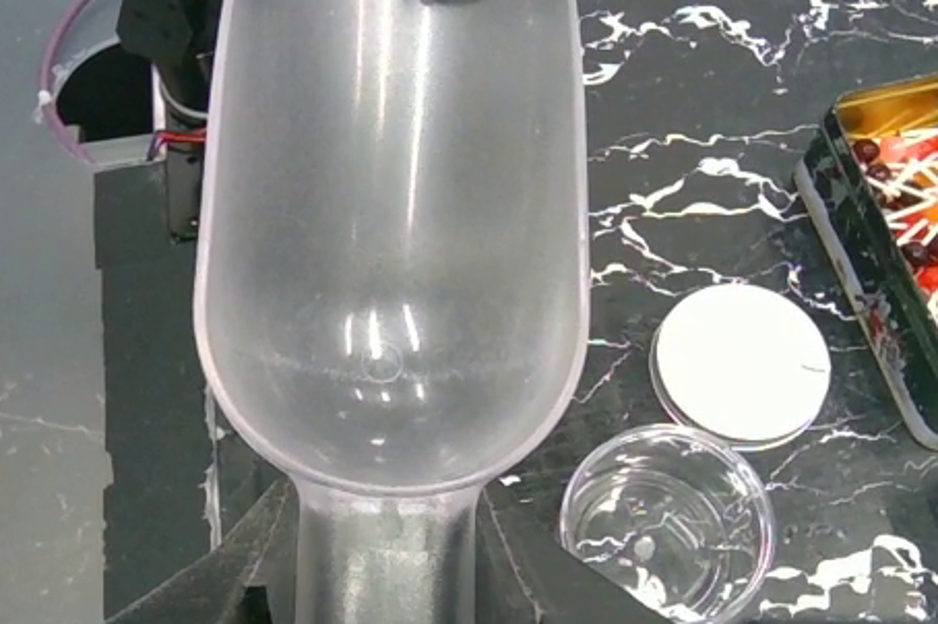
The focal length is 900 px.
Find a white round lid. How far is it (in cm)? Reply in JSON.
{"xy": [738, 358], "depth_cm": 43.1}
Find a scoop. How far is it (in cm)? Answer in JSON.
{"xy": [391, 288], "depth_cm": 14.7}
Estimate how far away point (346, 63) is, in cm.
14.8
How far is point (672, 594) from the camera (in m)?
0.402
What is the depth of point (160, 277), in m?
0.483
